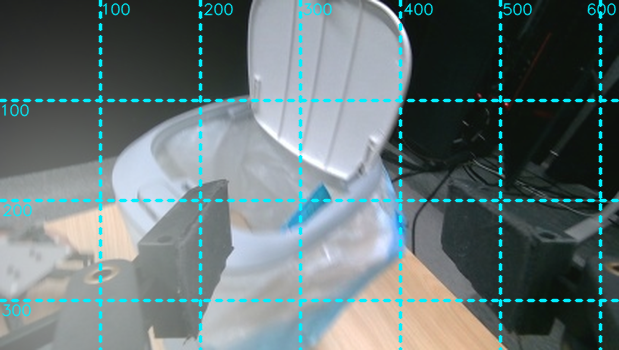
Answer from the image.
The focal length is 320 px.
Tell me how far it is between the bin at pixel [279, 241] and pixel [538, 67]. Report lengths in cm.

199.3 cm

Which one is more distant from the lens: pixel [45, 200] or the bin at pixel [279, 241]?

pixel [45, 200]

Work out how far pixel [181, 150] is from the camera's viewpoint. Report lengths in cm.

30.0 cm

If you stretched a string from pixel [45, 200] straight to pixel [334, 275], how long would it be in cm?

165.1 cm

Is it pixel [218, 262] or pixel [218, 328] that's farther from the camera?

pixel [218, 328]

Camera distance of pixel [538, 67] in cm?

165.0 cm

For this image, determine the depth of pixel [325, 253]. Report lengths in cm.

21.5 cm

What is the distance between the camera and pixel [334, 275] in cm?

21.8 cm

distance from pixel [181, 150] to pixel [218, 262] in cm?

24.1 cm

